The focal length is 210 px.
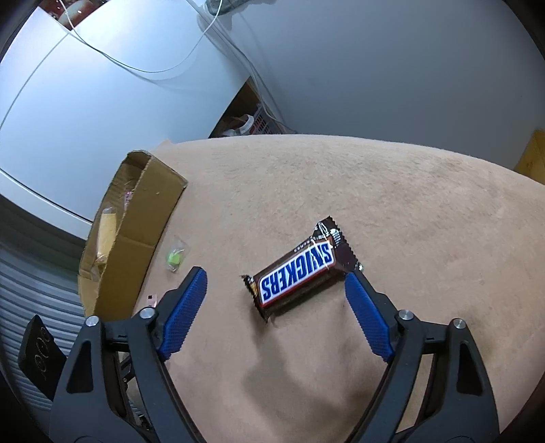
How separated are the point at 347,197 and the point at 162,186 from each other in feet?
0.687

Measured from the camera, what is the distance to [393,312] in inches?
2.79

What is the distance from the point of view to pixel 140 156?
27.7 cm

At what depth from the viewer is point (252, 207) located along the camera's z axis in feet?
0.617

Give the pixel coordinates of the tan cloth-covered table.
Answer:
[391, 204]

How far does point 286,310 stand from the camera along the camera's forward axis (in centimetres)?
13.8

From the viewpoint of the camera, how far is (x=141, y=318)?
63mm

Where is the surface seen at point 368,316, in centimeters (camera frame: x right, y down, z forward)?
(4.2, 4.5, 7.9)

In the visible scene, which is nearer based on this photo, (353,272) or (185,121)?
(353,272)

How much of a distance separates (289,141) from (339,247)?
0.396 ft

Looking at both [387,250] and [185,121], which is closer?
[387,250]

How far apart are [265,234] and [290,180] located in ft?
0.167

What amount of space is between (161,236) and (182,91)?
0.410 meters

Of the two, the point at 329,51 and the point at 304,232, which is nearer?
the point at 304,232

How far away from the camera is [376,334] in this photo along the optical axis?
0.225 feet

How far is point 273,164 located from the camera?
195 mm

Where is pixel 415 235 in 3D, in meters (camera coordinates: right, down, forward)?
(0.093, 0.013, 0.114)

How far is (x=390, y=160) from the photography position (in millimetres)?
140
